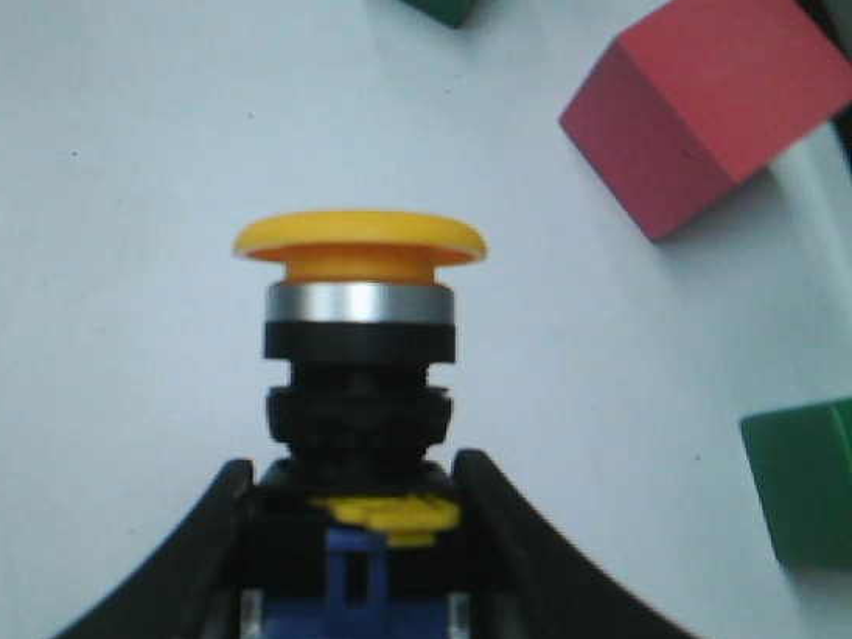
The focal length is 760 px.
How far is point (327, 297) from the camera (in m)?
0.10
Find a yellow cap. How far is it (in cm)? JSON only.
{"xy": [339, 244], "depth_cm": 10.5}
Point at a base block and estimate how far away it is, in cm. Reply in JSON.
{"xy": [722, 75], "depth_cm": 24.3}
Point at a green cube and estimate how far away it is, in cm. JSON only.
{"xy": [798, 448], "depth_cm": 25.0}
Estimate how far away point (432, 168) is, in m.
0.29
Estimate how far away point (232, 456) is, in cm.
26.1
